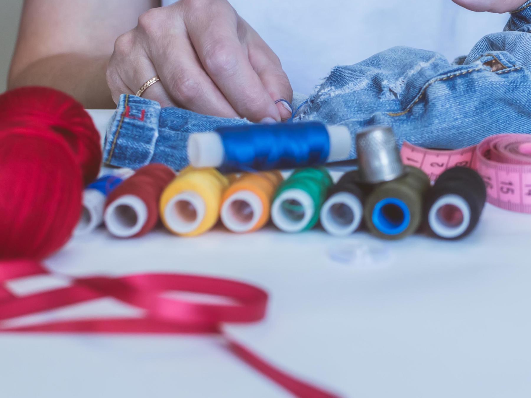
[request] How wide is the blue spool of thread seen at [269, 145], for grasping purposes?
[reply] The width across the blue spool of thread seen at [269, 145] works out to 1.9 centimetres.
[request] Edge to edge, how wide is the green spool of thread seen at [397, 206]?
[reply] The span of the green spool of thread seen at [397, 206] from edge to edge is 2.2 centimetres.
[request] What's the biggest dimension of the blue spool of thread seen at [269, 145]?
[reply] The longest measurement of the blue spool of thread seen at [269, 145] is around 6.6 centimetres.
[request] What does the black spool of thread seen at [454, 204] measure across?
[reply] A grasp on the black spool of thread seen at [454, 204] requires a jaw opening of about 2.2 centimetres.
[request] For the log: distance between the pink measuring tape seen at [524, 171] and the blue spool of thread seen at [269, 145]?
[reply] In the real scene, the pink measuring tape seen at [524, 171] and the blue spool of thread seen at [269, 145] are separated by 11.0 centimetres, point to point.
